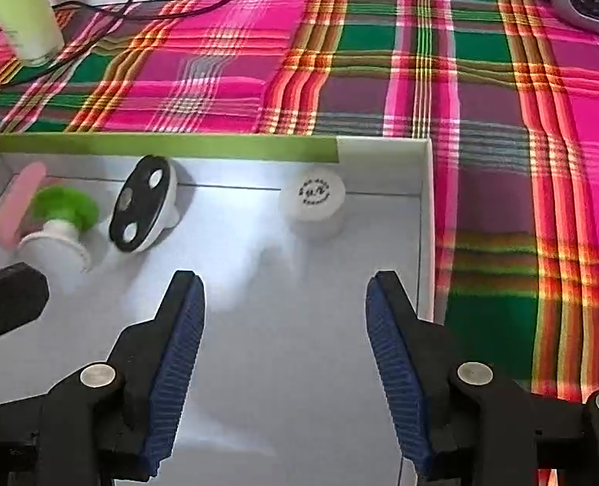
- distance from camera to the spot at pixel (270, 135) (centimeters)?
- 19.0 cm
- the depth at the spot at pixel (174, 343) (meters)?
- 0.093 m
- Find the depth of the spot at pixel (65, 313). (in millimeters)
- 196 mm
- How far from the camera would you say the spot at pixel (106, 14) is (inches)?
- 14.1 in
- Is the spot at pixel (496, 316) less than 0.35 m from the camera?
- yes
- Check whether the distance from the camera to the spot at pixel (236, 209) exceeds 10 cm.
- yes
